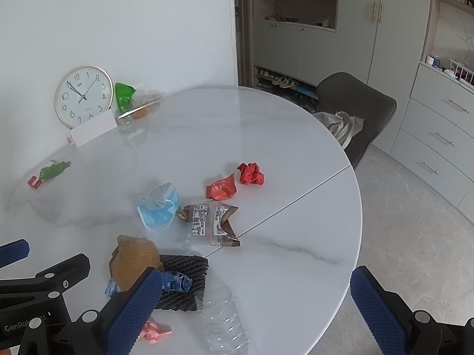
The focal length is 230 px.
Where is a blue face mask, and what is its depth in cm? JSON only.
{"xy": [159, 209], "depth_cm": 37.0}
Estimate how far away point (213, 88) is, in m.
0.920
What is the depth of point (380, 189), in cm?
153.9
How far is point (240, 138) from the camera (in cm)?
63.4
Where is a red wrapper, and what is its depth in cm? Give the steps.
Pixel: (251, 174)
Edge pixels: (240, 173), (263, 173)
Size in pixels = 263 − 240 = 23 px
True size ≈ 4.9 cm
Distance from the camera = focal length × true size / size in pixels = 230 × 4.9 / 23 = 49.0 cm
